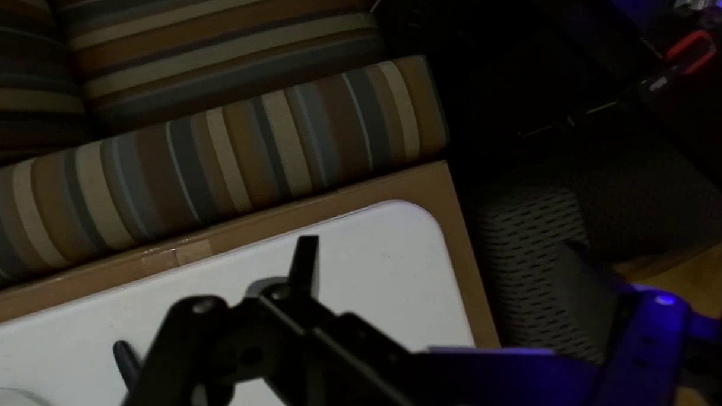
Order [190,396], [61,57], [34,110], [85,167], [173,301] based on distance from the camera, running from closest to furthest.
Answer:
[190,396], [173,301], [85,167], [34,110], [61,57]

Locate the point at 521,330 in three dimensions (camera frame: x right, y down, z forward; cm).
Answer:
(19.8, 15.7, 53.8)

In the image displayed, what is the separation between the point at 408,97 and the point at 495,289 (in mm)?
259

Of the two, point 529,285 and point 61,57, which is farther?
point 61,57

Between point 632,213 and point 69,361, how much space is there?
69.1cm

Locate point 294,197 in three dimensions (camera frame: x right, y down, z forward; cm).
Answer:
(-7.8, -0.7, 50.9)

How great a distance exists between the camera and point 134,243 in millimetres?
477

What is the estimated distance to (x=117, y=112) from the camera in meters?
0.642

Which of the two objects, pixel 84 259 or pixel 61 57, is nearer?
pixel 84 259

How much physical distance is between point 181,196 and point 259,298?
15.58 inches

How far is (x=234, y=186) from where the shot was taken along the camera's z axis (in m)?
0.482

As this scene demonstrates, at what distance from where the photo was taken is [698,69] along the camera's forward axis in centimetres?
43.2

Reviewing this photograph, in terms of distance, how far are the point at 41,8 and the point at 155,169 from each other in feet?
1.062

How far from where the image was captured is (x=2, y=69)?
503mm

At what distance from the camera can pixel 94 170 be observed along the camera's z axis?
454 millimetres

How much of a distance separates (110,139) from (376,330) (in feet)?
1.577

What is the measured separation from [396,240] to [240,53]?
40.4 centimetres

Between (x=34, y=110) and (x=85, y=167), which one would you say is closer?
(x=85, y=167)

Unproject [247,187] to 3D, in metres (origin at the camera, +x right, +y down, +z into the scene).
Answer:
(-0.126, -0.017, 0.486)

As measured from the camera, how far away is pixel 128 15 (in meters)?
0.643

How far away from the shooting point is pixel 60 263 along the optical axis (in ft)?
1.515

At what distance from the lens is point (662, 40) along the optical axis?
42.2 cm

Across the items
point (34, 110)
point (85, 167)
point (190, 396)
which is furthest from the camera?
point (34, 110)
